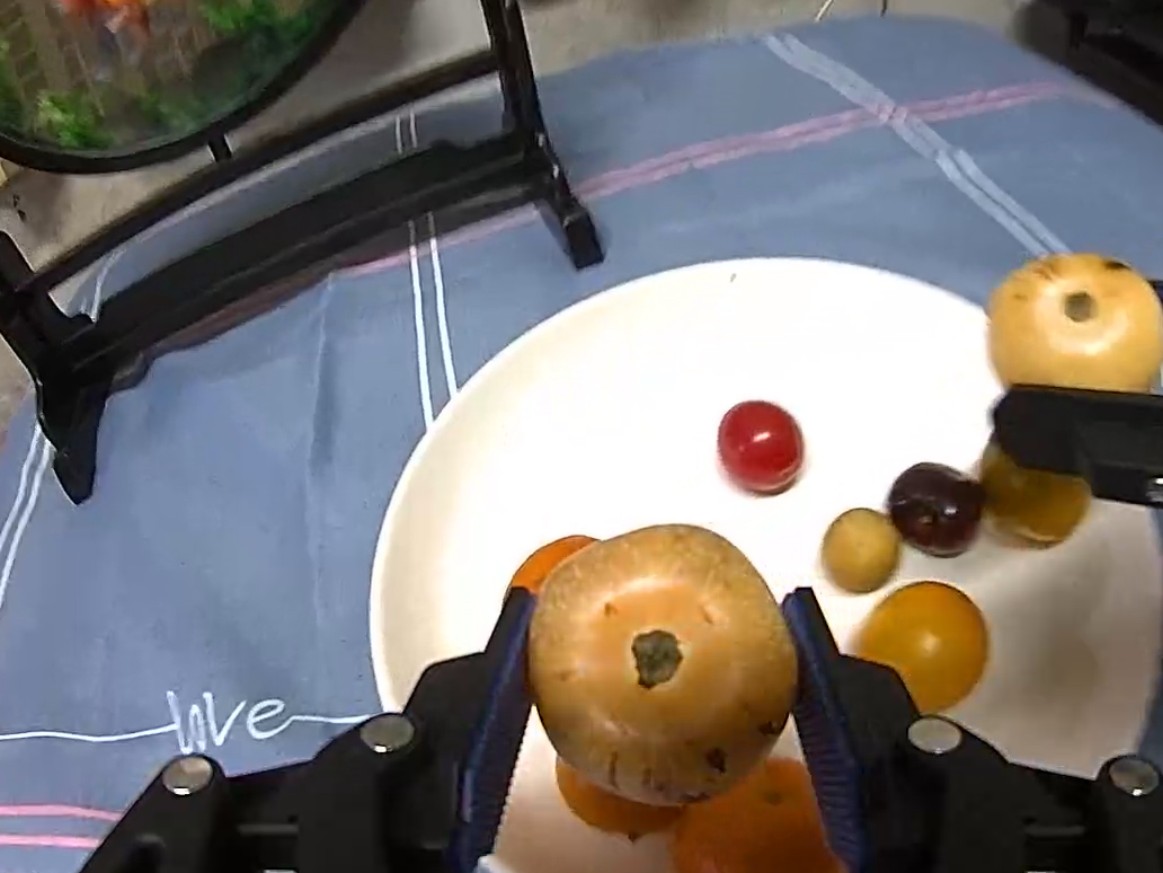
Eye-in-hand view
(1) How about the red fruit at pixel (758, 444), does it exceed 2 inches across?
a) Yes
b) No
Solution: b) No
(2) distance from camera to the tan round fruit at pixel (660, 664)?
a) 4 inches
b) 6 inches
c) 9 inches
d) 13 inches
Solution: a) 4 inches
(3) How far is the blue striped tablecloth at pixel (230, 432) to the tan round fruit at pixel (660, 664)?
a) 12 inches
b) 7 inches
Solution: a) 12 inches
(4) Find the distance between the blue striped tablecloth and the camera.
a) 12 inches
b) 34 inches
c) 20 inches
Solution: a) 12 inches
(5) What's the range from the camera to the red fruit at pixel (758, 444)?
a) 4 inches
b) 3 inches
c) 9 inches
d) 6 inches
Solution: c) 9 inches
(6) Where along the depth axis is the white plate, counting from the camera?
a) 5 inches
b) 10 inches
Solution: b) 10 inches
